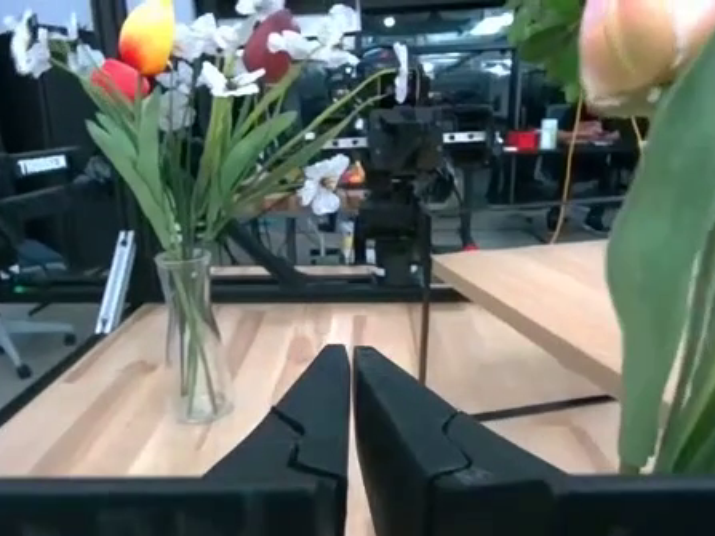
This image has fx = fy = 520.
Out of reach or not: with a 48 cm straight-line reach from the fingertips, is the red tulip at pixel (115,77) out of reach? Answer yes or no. no
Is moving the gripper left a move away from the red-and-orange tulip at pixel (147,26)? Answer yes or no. no
